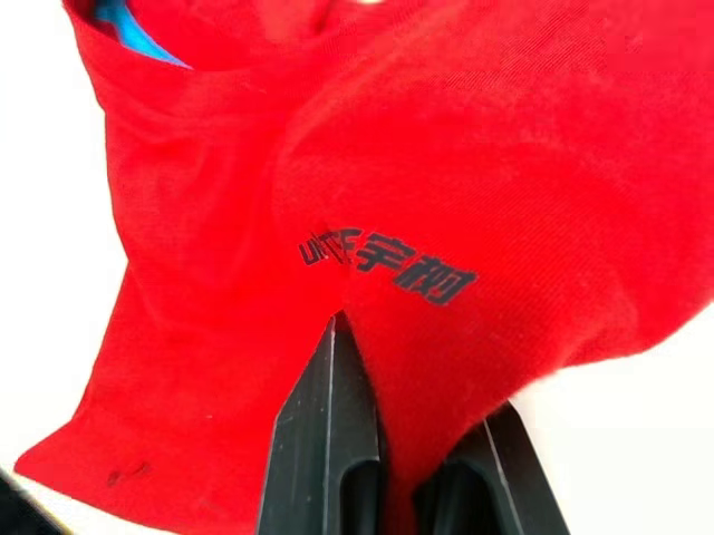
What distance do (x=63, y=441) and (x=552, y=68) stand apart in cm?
21.8

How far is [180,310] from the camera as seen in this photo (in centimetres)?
16.7

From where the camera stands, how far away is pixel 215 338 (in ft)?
0.527

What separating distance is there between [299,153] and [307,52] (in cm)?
5.5

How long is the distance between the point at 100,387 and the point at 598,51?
0.203 meters

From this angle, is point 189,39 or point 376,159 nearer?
point 376,159

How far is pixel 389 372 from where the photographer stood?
0.203 ft

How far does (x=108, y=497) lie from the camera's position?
16.4 centimetres

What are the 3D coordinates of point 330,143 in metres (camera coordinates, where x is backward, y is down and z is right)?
(-0.089, -0.025, -0.005)

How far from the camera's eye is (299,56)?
134 millimetres

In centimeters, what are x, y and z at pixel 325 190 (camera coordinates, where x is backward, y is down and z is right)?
(-8.4, -1.5, -0.6)

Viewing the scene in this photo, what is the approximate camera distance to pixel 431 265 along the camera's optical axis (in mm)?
64

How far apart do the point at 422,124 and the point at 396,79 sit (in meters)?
0.013

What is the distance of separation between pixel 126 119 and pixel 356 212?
14.9 cm

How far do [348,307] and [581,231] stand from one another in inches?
1.44

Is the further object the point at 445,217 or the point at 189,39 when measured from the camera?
the point at 189,39

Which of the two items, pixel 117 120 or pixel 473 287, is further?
pixel 117 120

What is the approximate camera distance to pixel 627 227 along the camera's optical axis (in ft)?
0.221

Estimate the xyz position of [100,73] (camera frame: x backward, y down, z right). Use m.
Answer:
(-0.181, -0.082, -0.106)

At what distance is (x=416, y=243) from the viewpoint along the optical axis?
67 mm

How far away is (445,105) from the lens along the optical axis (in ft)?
0.258
